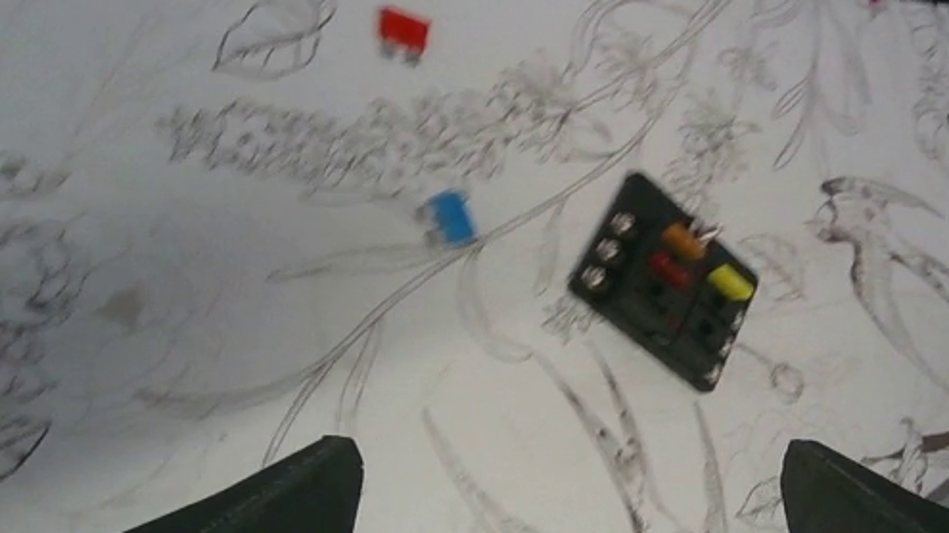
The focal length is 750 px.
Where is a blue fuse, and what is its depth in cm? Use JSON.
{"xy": [451, 215], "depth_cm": 29.5}
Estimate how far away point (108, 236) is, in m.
0.237
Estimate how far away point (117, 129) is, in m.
0.243
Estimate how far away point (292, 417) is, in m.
0.259
